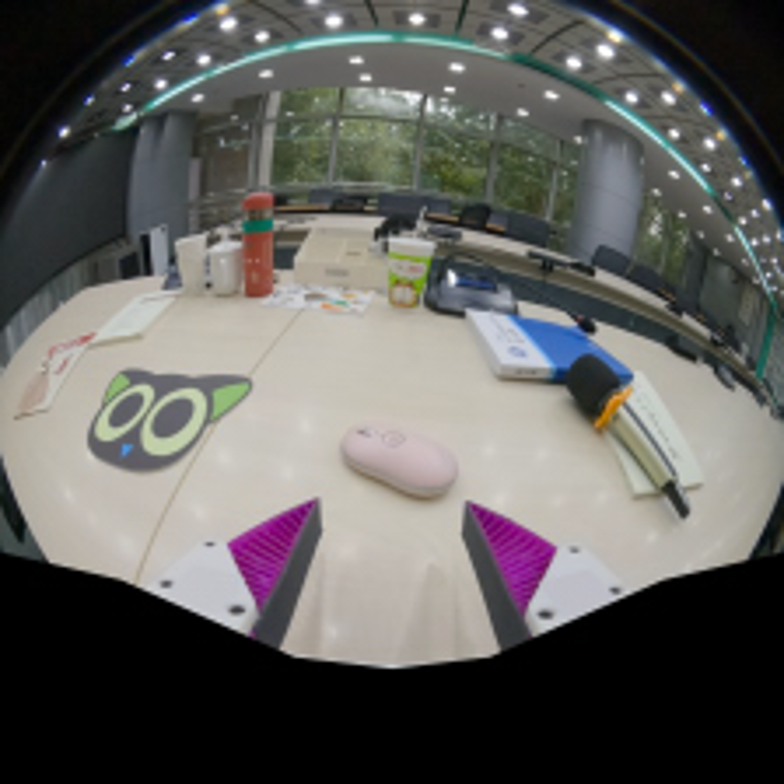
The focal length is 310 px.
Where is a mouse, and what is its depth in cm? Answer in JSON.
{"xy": [411, 463], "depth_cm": 24.6}
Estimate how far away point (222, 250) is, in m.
0.51
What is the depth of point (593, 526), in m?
0.23
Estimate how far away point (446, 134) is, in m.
3.58
